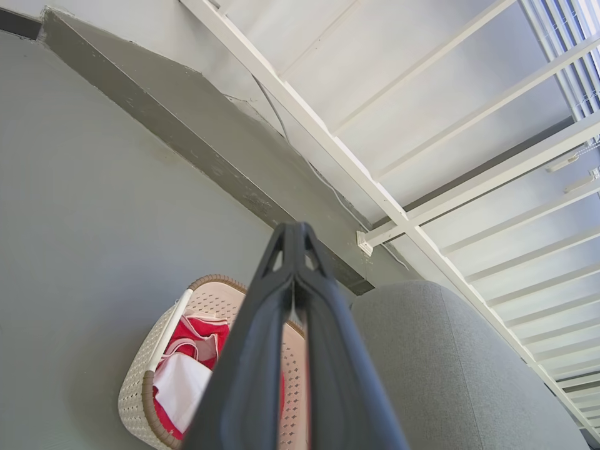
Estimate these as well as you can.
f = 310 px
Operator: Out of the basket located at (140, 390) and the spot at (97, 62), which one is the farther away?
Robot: The spot at (97, 62)
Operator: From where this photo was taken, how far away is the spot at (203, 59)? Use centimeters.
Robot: 78.8 cm
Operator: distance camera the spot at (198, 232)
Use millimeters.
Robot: 647 mm
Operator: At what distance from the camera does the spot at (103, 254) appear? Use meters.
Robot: 0.477 m
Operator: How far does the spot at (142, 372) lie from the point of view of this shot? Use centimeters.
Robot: 33.7 cm
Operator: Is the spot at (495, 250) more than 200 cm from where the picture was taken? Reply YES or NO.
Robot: NO
